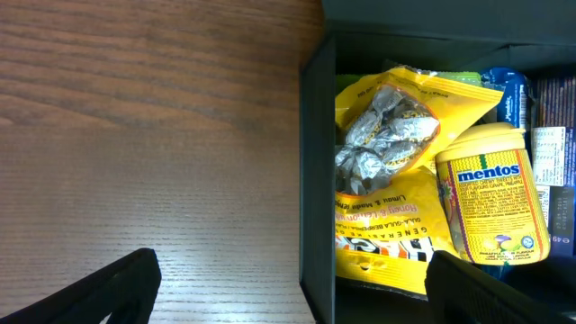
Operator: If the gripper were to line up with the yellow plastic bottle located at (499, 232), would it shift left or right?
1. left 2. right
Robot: 2
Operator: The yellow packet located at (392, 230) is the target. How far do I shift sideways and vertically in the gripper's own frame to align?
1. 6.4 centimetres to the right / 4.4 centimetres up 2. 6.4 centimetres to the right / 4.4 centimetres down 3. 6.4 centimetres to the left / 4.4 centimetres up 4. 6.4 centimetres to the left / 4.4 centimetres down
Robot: 2
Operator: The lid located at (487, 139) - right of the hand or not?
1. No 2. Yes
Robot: 2
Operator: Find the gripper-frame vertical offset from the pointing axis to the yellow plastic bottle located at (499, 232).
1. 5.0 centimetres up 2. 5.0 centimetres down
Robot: 2
